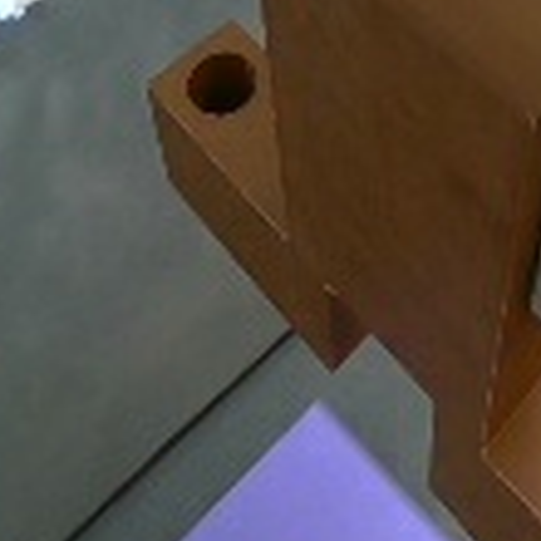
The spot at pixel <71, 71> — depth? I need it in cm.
46.1cm.
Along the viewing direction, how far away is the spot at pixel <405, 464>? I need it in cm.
46.7cm.
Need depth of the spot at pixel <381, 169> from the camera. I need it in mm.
142mm.
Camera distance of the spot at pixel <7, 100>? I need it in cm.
44.4cm.
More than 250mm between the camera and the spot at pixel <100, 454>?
Yes.
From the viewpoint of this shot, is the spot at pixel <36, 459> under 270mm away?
No.
